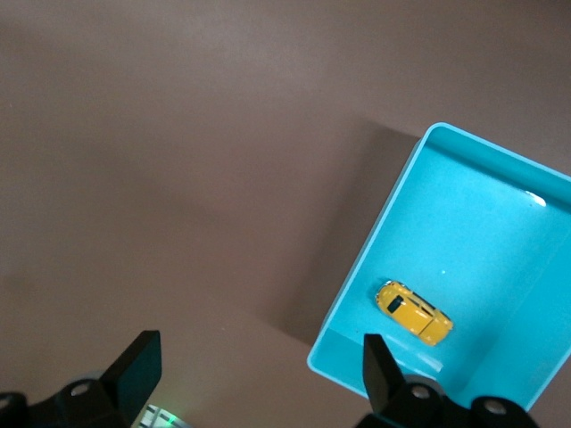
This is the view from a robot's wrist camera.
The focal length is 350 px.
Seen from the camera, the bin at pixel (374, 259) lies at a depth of 0.49 m.
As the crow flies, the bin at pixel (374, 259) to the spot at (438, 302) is 0.11 m.
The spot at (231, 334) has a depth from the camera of 0.55 m.
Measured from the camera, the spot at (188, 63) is 0.49 m away.
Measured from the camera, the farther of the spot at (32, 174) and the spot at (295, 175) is the spot at (32, 174).
